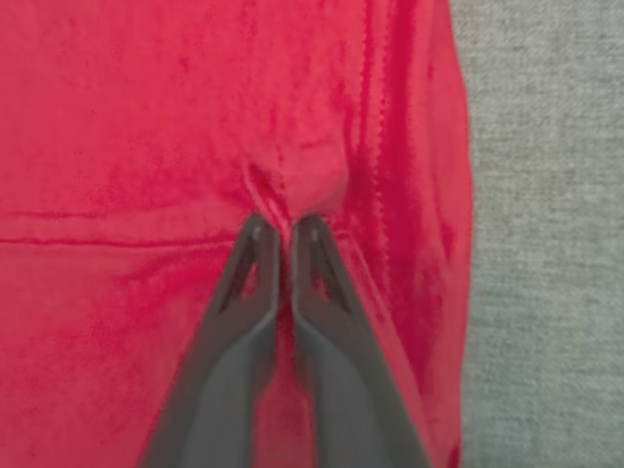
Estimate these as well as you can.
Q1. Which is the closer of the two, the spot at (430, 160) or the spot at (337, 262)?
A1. the spot at (337, 262)

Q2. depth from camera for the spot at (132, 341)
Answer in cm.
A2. 12.8 cm

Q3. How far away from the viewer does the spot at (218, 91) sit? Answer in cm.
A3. 12.3 cm

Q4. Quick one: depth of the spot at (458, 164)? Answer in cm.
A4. 11.3 cm

